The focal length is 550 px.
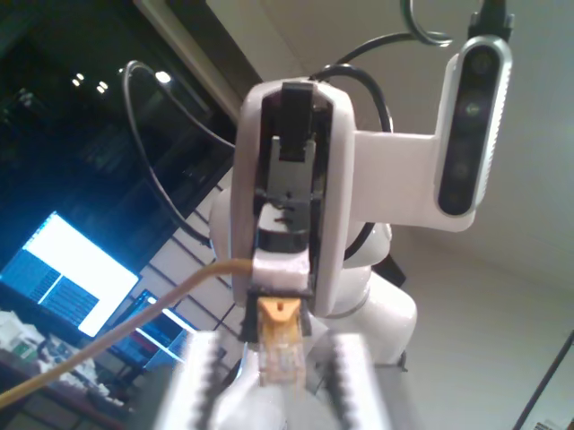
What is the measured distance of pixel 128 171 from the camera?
10.419 ft

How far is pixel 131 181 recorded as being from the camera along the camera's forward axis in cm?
318.0

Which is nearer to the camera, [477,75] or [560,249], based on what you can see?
[477,75]

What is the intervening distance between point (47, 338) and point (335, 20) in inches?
73.11

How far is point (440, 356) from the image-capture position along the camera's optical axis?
3.356 m

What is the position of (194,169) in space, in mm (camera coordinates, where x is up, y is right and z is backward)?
(314, -596, -3472)

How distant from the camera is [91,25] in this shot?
3.046 metres

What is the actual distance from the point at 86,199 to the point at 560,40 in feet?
7.897

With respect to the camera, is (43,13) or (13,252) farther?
(43,13)

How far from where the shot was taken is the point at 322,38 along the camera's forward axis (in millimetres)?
2754

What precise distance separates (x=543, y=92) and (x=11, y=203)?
253.7cm

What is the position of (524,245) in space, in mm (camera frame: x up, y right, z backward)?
(-147, 1341, -3129)

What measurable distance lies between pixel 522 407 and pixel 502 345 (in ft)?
1.271

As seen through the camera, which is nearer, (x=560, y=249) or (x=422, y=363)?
(x=560, y=249)

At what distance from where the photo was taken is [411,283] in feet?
12.667

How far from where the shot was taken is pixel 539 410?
9.376 ft

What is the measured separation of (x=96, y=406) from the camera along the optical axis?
74.87 inches

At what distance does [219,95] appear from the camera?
10.379ft

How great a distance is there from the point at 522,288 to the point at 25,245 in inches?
109.12

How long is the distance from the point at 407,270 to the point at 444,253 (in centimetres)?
28.7

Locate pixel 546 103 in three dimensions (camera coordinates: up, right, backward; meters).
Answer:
(0.463, 1.035, -2.210)

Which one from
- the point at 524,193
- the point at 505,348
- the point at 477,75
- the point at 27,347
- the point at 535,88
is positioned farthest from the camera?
the point at 505,348

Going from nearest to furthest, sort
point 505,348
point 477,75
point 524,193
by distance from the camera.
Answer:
point 477,75, point 524,193, point 505,348
